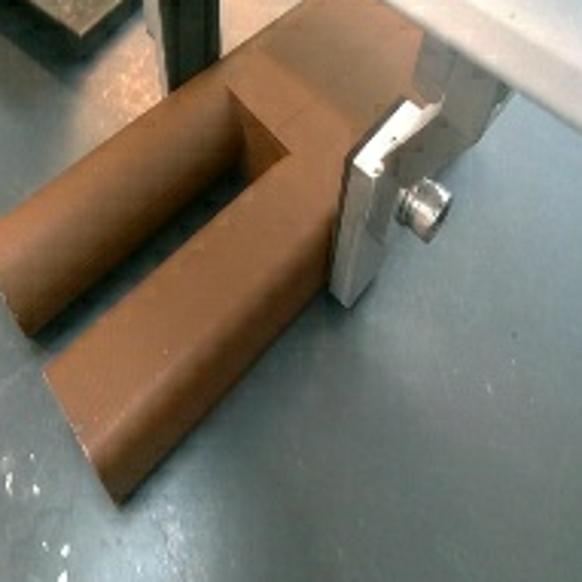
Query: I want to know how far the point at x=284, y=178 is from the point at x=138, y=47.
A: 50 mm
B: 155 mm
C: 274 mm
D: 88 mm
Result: D
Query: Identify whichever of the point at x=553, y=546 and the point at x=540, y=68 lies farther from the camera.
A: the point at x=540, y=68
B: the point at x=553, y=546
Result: B
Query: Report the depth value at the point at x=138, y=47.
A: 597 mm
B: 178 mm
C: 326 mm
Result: B
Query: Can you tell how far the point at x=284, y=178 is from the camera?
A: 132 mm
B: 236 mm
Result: A
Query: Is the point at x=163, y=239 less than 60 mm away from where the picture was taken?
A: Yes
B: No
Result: B
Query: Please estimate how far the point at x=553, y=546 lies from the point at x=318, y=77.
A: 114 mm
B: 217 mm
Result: A
